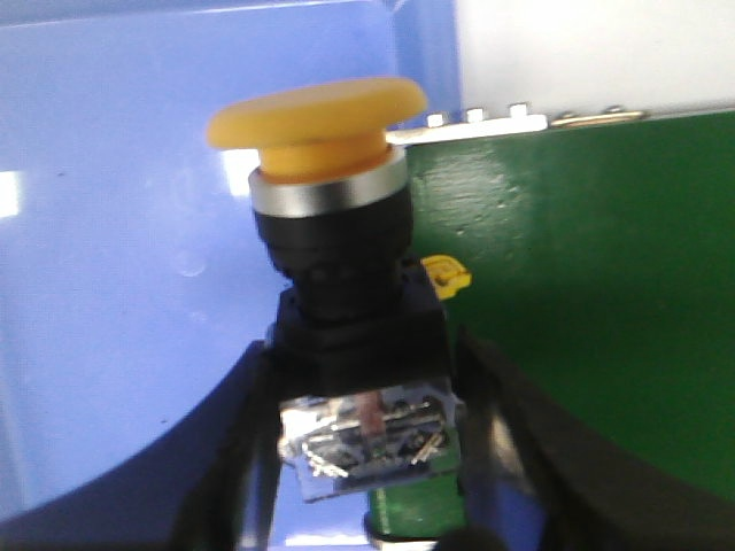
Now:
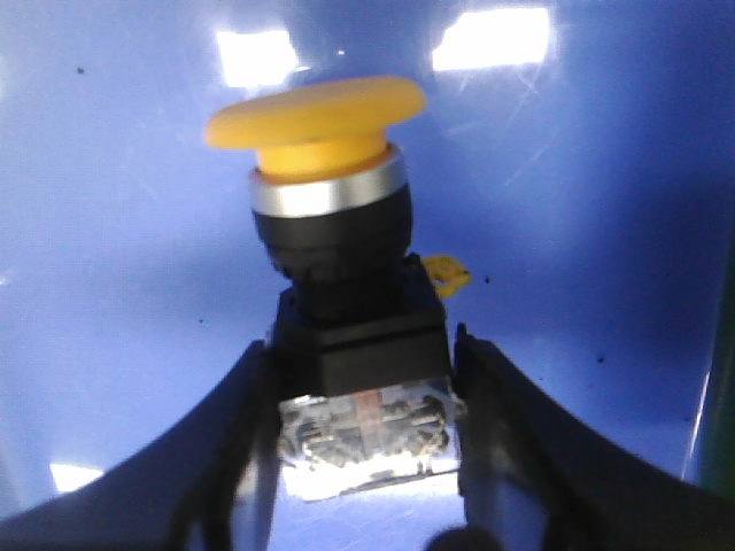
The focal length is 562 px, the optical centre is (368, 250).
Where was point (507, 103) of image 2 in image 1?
hidden
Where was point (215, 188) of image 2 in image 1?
[121, 237]
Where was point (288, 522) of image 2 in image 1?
hidden
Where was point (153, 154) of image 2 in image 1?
[88, 219]
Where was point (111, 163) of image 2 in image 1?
[66, 225]
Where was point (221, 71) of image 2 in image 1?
[123, 176]
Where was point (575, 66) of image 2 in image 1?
hidden
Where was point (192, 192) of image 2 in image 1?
[108, 240]
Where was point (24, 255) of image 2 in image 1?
[15, 277]
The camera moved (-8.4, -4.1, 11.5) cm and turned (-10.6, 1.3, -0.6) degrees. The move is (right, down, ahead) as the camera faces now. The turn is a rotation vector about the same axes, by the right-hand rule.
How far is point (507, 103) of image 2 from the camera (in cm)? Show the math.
In image 1: hidden, so can't triangulate
Depth by eye ≈ 13.7 cm
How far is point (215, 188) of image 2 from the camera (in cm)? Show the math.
In image 1: (121, 237)
Lens distortion: small
Corrected for the turn = (121, 237) rotated by (10.6, -1.3, 0.6) degrees = (101, 128)
Parallax in x = 101 - 215 = -114 px
Pixels from centre = 101 - 368 = -267 px
Depth = (focal length × move right - pixels from centre × move ahead) / parallax = (562 × (-8.4) - (-267) × 11.5) / (-114) = (-4720.8 - (-3070.5)) / (-114) = -1650.3 / (-114) = 14.5 cm
